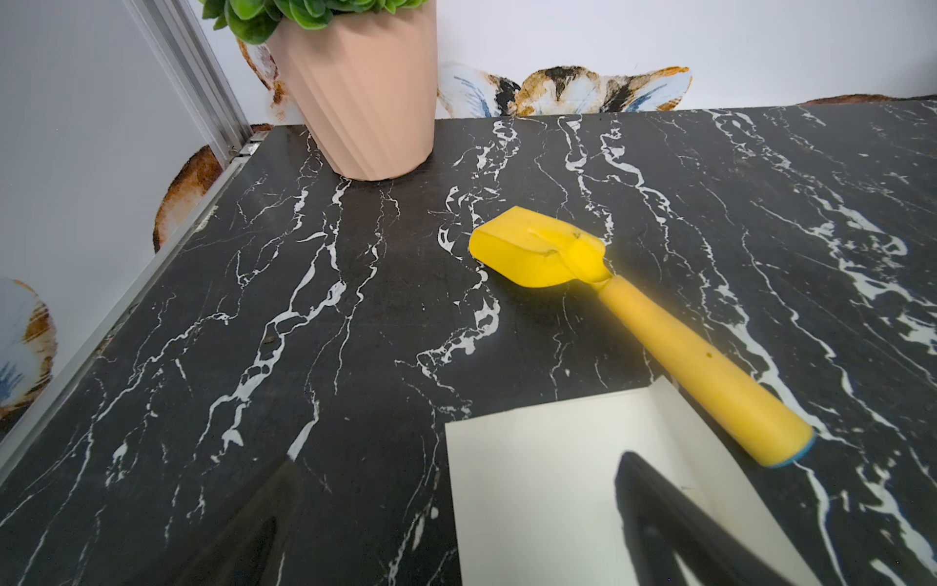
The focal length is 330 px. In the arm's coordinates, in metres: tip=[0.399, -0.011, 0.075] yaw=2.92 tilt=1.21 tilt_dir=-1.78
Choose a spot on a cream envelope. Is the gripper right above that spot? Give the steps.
Cream envelope: pixel (532, 497)
Where the gripper would land: (464, 515)
Offset right in the image ≈ 0.030 m
Offset up in the image ≈ 0.006 m
Image right, in the arm's axes = (cos(yaw), sin(yaw)) = (cos(2.92), sin(2.92)) = (-0.976, 0.220)
Image up, in the arm's axes = (-sin(yaw), cos(yaw)) = (-0.220, -0.976)
Move = offset right × image right + offset up × image up = 0.030 × (-0.976, 0.220) + 0.006 × (-0.220, -0.976) = (-0.031, 0.001) m
New position = tip + move = (0.399, -0.011) + (-0.031, 0.001) = (0.368, -0.010) m
Length of the move = √((-0.031)² + 0.001²) = 0.031 m
Lined up (within 0.02 m)? 0.031 ≥ 0.02, so no
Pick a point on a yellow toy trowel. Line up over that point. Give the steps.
Yellow toy trowel: pixel (634, 314)
Where the gripper would land: (464, 515)
Offset right in the image ≈ 0.092 m
Offset up in the image ≈ 0.079 m
Image right, in the arm's axes = (cos(yaw), sin(yaw)) = (cos(2.92), sin(2.92)) = (-0.976, 0.220)
Image up, in the arm's axes = (-sin(yaw), cos(yaw)) = (-0.220, -0.976)
Move = offset right × image right + offset up × image up = 0.092 × (-0.976, 0.220) + 0.079 × (-0.220, -0.976) = (-0.107, -0.057) m
New position = tip + move = (0.399, -0.011) + (-0.107, -0.057) = (0.292, -0.068) m
Length of the move = √((-0.107)² + (-0.057)²) = 0.121 m
Lined up already (within 0.02 m)? 0.121 ≥ 0.02, so no
